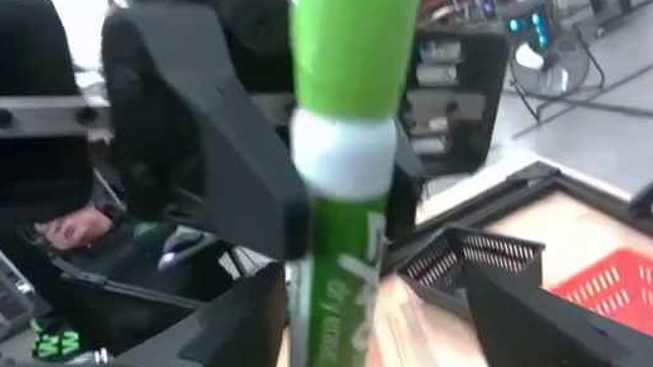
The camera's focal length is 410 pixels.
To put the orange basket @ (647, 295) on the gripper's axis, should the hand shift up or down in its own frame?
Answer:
Down.
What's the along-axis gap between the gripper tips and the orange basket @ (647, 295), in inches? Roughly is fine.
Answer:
9 in.
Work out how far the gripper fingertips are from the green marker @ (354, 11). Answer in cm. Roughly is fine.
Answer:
7 cm.
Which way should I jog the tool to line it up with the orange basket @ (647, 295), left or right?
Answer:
Right.
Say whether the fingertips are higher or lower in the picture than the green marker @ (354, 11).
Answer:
Lower.
